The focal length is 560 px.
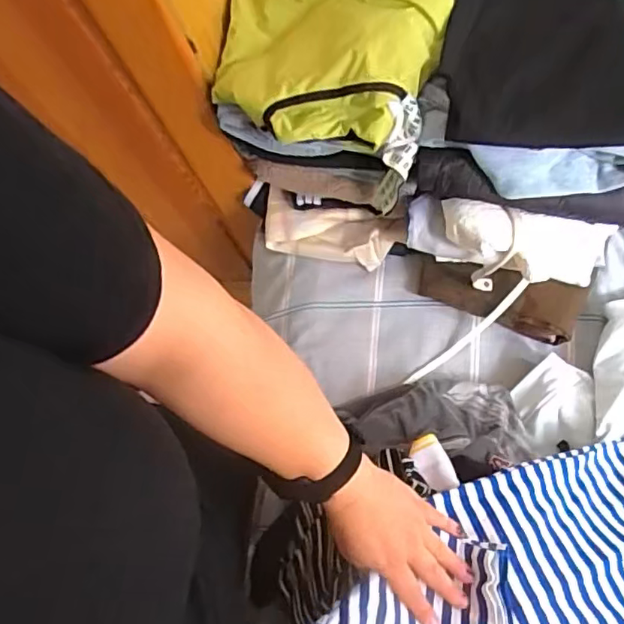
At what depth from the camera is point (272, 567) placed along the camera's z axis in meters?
0.670

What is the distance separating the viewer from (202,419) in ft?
1.206

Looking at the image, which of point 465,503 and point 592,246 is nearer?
point 465,503

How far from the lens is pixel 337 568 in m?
0.582

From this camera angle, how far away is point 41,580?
453 millimetres

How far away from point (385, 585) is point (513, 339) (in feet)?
1.356

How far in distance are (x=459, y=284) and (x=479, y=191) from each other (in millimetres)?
145

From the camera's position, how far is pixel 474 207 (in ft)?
2.151

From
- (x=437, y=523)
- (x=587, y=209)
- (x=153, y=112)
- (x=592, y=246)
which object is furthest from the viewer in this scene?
(x=153, y=112)

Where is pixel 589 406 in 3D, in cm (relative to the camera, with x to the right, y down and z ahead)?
(35.5, 12.0, 64.5)

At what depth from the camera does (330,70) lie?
2.043 feet

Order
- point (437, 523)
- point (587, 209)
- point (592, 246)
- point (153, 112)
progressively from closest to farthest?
1. point (437, 523)
2. point (587, 209)
3. point (592, 246)
4. point (153, 112)

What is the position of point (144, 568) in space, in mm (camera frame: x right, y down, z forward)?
(-130, 212, 462)

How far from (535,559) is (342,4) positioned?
61.4 centimetres

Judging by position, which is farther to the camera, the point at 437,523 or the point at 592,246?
the point at 592,246

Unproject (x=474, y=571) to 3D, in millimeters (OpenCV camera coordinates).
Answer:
(154, 247, 479)

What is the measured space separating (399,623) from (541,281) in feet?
1.486

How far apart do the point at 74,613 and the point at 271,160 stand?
539 millimetres

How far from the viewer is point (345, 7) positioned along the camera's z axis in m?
0.657

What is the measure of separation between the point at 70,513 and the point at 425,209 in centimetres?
50.7

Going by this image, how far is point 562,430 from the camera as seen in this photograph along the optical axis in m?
0.640

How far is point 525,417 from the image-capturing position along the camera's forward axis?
2.174ft

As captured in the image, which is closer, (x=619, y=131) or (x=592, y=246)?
(x=619, y=131)
